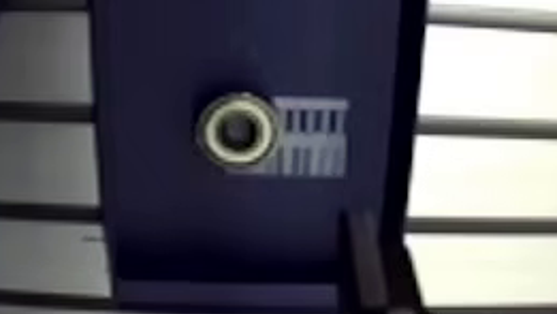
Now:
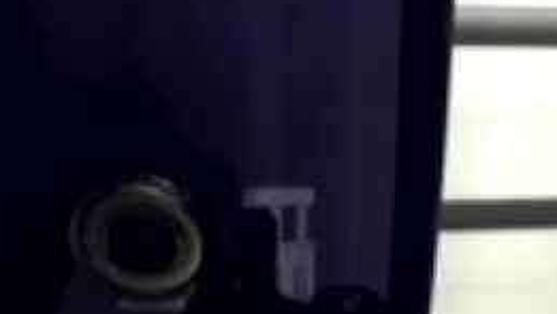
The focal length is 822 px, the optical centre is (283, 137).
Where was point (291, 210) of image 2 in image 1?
[334, 112]
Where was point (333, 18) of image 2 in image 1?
[372, 4]
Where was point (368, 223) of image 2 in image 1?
[383, 124]
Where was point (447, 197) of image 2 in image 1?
[428, 114]
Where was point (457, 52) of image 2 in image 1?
[437, 28]
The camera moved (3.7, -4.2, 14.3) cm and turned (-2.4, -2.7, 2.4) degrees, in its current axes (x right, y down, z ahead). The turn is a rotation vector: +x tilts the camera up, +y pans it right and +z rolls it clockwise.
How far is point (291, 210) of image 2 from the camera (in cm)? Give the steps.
Match in image 1: (334, 112)
Lens distortion: small
With the camera's turn undone = (334, 112) rotated by (2.4, 2.7, -2.4) degrees = (371, 74)
Disparity in y = 74 - 210 = -136 px
Pixels from centre = 74 - 137 = -63 px
Depth = (focal length * move down - pixels from centre * move ahead) / disparity = (822 * (-4.2) - (-63) * 14.3) / (-136) = (-3452.4 - (-900.9)) / (-136) = -2551.5 / (-136) = 18.8 cm
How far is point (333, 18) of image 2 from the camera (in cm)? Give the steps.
Match in image 1: (372, 4)
Lens distortion: small
With the camera's turn undone = (372, 4) rotated by (2.4, 2.7, -2.4) degrees = (406, -37)
Disparity in x = 406 - 333 = 73 px
Pixels from centre = 406 - 283 = 123 px
Depth = (focal length * move right - pixels from centre * move ahead) / disparity = (822 * 3.7 - 123 * 14.3) / 73 = (3041.4 - 1758.9) / 73 = 1282.5 / 73 = 17.6 cm
